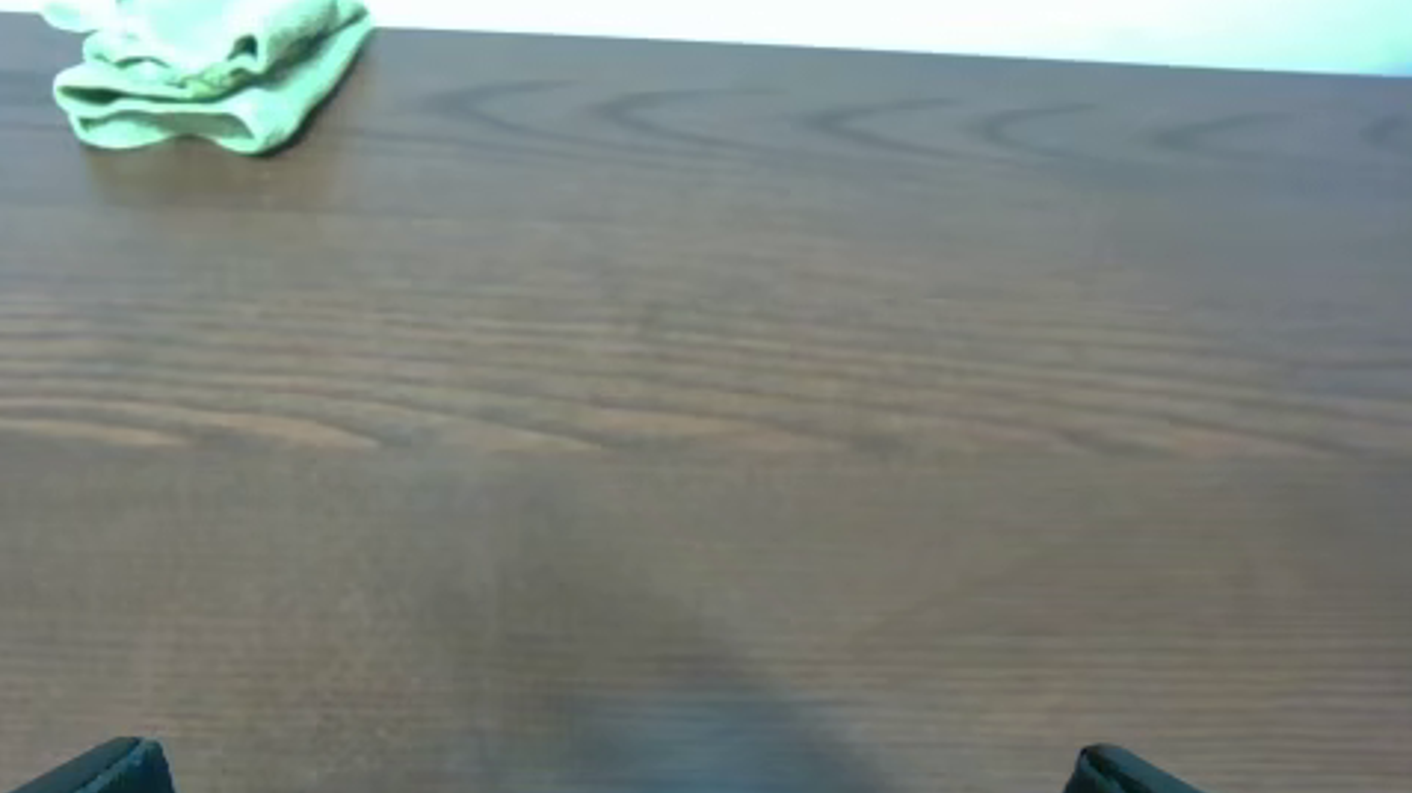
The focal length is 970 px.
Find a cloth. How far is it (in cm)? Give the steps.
Position in the image: (217, 51)
Endpoints: (81, 65), (350, 65)
Span in the image = 350 - 81 = 269 px
Physical span ≈ 12.4 cm
Distance from the camera = focal length · physical span / span in the image = 970 · 12.4 / 269 = 44.7 cm
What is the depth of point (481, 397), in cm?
33.8
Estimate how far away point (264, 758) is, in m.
0.239
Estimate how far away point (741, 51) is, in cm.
56.7
